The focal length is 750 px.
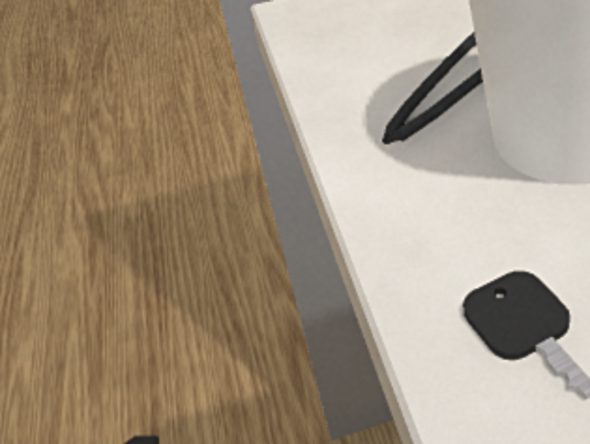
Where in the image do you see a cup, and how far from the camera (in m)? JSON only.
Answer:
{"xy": [579, 2], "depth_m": 0.208}

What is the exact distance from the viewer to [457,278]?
24.6 centimetres

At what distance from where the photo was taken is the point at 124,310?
4.705 feet

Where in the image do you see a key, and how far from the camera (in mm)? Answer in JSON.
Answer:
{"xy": [525, 323], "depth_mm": 224}

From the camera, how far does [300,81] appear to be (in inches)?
13.81

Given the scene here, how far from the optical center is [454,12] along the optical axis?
0.377 m

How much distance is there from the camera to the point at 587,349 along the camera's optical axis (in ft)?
0.712

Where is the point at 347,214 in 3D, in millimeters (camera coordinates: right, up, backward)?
(20, 3, -278)

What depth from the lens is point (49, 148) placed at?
6.128ft

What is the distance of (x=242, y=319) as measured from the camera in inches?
53.71

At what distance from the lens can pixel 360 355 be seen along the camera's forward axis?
1.047 m

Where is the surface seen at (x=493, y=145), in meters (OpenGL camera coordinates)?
(0.079, 0.030, -0.292)
